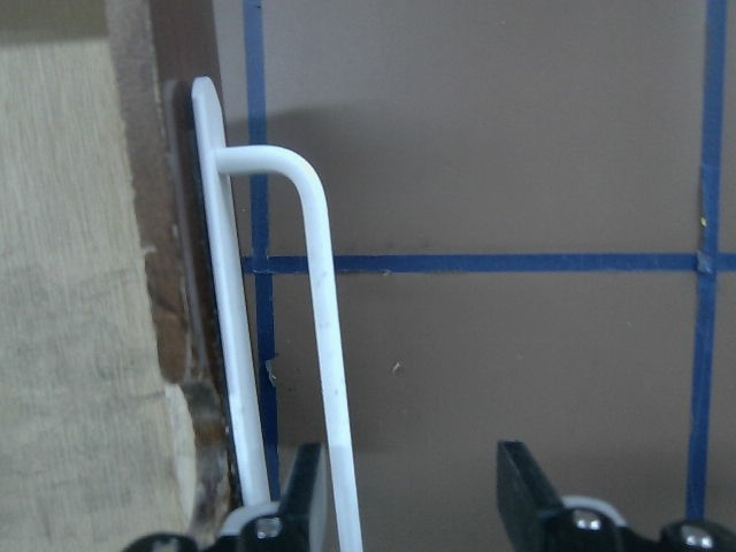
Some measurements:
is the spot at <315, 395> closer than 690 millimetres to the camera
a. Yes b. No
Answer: a
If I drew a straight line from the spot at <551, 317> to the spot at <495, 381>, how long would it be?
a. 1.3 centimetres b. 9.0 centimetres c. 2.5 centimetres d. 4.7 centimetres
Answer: d
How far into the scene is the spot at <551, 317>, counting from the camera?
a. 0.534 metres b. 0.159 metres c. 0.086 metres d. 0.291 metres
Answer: d
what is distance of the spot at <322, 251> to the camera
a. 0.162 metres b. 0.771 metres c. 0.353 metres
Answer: a
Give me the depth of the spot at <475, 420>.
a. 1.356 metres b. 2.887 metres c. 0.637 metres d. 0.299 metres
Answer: d
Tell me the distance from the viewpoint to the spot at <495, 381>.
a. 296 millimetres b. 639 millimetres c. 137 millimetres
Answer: a
